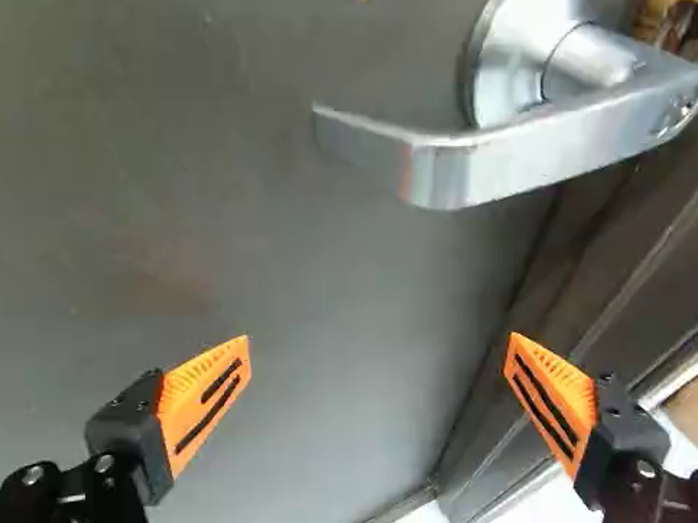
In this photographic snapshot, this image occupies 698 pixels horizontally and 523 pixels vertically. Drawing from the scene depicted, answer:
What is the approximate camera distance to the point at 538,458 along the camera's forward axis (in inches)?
15.30

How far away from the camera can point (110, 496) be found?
0.321 ft

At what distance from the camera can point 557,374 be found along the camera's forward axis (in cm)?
13.5

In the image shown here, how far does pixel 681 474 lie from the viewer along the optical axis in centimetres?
83.8

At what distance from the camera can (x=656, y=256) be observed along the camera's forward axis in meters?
0.199

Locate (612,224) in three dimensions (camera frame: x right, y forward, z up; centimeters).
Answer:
(17.5, 21.8, 2.5)

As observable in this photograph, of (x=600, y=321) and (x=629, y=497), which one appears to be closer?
(x=629, y=497)

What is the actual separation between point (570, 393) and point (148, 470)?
151 mm

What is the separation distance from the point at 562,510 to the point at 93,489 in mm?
1093

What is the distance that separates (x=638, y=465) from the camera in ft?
0.319

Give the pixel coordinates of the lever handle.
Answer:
(516, 162)

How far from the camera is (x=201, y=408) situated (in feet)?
0.485

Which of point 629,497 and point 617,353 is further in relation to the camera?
point 617,353

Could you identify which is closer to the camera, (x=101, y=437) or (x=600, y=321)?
(x=101, y=437)

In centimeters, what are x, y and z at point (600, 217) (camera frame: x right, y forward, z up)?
(17.2, 22.5, 3.1)

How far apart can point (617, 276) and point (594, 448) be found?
16.5 cm

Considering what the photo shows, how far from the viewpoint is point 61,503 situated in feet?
0.341
